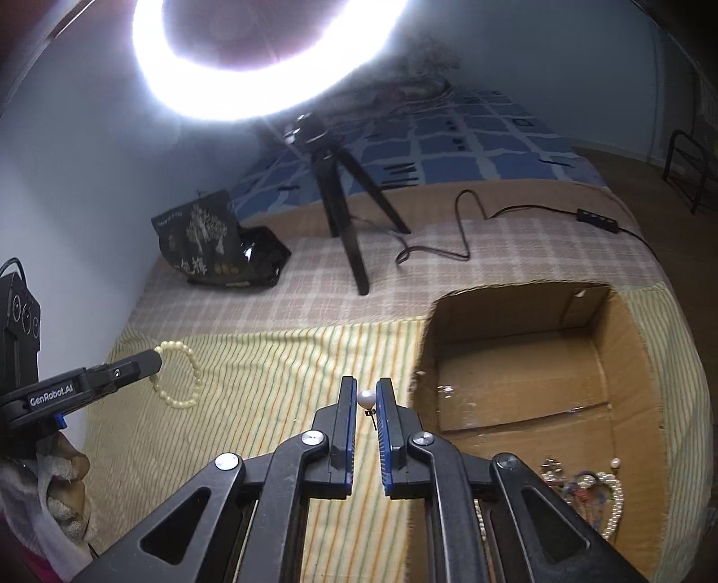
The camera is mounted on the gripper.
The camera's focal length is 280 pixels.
farther object (the spot at pixel (235, 343) | the spot at pixel (502, 294)): spot at pixel (235, 343)
lens-to-spot at pixel (400, 121) distance (cm): 73
nearest to cam (the spot at pixel (482, 273)|the spot at pixel (253, 432)): spot at pixel (253, 432)
the spot at pixel (227, 203) z-depth (cm): 28
